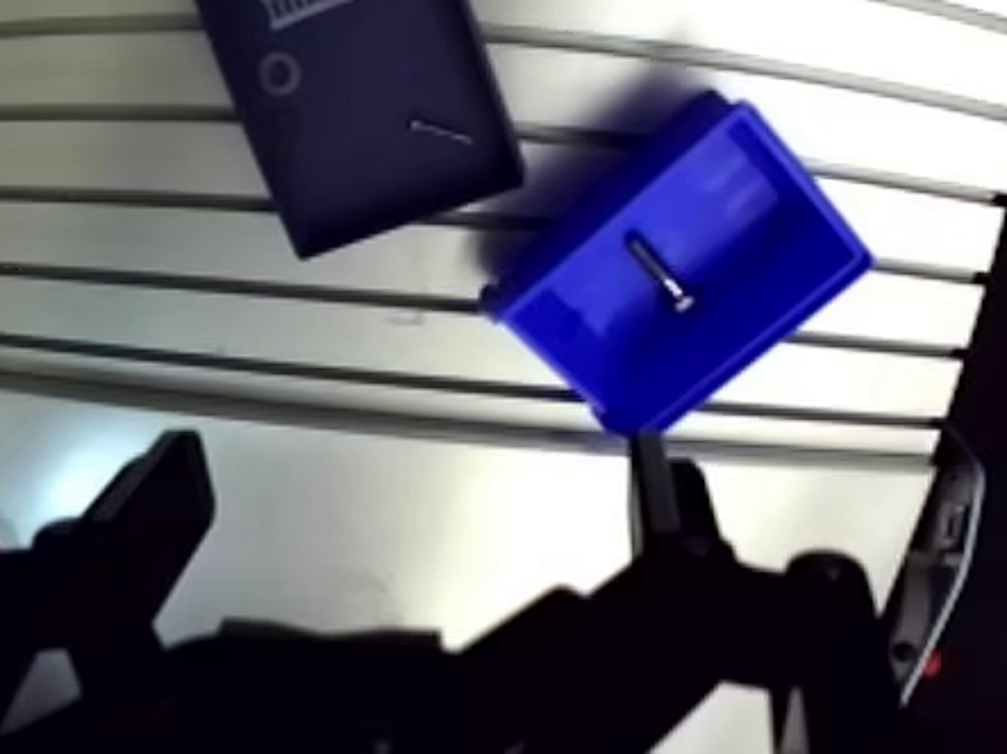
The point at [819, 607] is 36.2 cm above the table.
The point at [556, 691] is 37.8 cm above the table.
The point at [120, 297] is 0.0 cm above the table.
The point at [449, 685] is 38.0 cm above the table.
